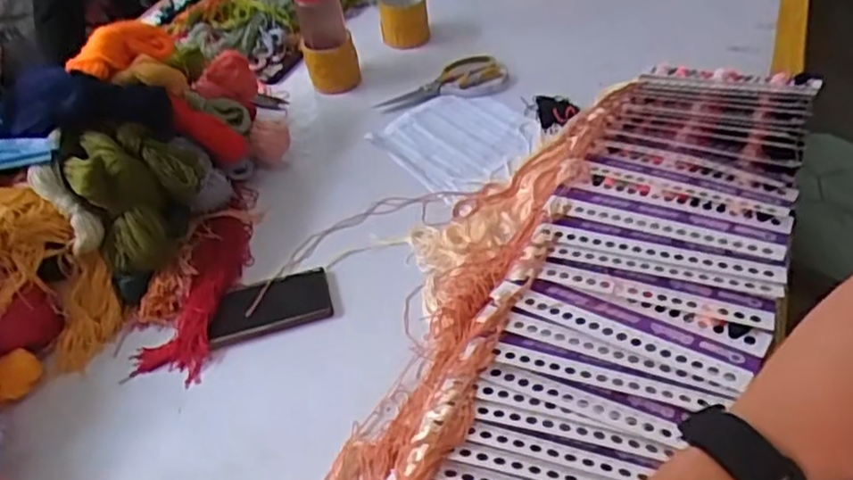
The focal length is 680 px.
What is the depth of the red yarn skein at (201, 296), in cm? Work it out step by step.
Opposite edges: (228, 216), (167, 365)
True span parallel to the image plane ~ 19.9 cm
Apparent span = sqrt((228 - 167)**2 + (365 - 216)**2) = 161 px
Distance from the camera = focal length * true span / apparent span = 680 * 19.9 / 161 = 84.0 cm
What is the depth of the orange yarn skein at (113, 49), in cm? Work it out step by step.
Opposite edges: (66, 70), (170, 34)
True span parallel to the image plane ~ 15.0 cm
Apparent span = sqrt((170 - 66)**2 + (70 - 34)**2) = 110 px
Distance from the camera = focal length * true span / apparent span = 680 * 15.0 / 110 = 92.7 cm
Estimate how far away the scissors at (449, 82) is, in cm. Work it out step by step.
Opposite edges: (374, 105), (507, 82)
True span parallel to the image plane ~ 23.2 cm
Apparent span = sqrt((507 - 374)**2 + (105 - 82)**2) = 135 px
Distance from the camera = focal length * true span / apparent span = 680 * 23.2 / 135 = 116.9 cm
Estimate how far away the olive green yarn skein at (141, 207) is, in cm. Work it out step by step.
Opposite edges: (132, 123), (132, 273)
True span parallel to the image plane ~ 18.8 cm
Apparent span = 273 - 123 = 150 px
Distance from the camera = focal length * true span / apparent span = 680 * 18.8 / 150 = 85.2 cm
